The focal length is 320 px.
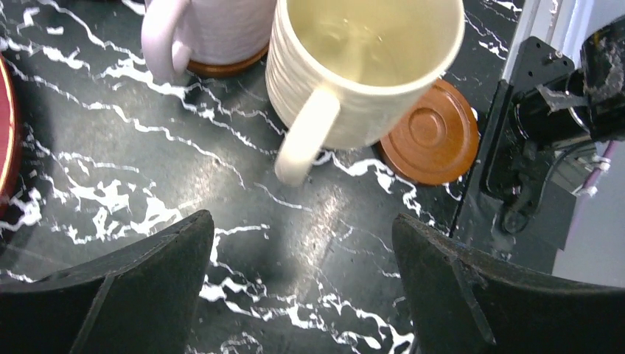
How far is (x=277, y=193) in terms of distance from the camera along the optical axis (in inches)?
10.58

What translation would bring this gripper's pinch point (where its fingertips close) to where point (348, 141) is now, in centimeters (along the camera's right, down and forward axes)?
(2.7, -4.0, 3.4)

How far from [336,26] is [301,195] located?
0.134m

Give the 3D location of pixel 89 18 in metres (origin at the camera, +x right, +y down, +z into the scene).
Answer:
(-0.176, -0.131, 0.256)

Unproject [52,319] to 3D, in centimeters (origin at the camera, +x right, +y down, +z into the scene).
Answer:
(-4.5, 2.5, 5.6)

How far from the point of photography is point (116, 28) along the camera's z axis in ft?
0.851

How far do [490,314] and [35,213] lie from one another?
0.923 ft

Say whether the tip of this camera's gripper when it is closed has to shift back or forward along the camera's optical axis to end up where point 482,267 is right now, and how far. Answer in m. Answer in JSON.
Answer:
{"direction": "back", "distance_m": 0.066}

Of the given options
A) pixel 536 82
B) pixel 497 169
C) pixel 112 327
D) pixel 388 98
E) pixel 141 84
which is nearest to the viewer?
pixel 112 327

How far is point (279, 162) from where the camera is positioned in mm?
155

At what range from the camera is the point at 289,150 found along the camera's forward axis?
14.8 cm

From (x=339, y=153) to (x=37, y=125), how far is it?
0.778ft

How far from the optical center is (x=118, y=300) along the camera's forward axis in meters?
0.075

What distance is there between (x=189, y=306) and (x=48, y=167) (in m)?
0.191

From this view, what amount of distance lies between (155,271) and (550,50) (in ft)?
1.517

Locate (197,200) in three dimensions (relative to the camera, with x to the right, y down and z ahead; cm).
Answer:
(-8.6, 1.6, 25.3)

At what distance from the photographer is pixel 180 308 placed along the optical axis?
11.3 cm

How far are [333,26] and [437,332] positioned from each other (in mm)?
184

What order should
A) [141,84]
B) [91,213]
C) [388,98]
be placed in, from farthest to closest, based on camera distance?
[141,84]
[91,213]
[388,98]

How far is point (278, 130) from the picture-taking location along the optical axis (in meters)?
0.278

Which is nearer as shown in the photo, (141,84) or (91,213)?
(91,213)

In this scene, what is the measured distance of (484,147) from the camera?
13.02 inches

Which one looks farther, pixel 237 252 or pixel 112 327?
pixel 237 252

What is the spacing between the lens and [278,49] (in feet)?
0.529

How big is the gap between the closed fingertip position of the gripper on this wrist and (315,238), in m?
0.125

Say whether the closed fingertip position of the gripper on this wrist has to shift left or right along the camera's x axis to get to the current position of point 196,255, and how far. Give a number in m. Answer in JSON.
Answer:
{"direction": "left", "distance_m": 0.042}

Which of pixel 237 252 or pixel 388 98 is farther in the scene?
pixel 237 252
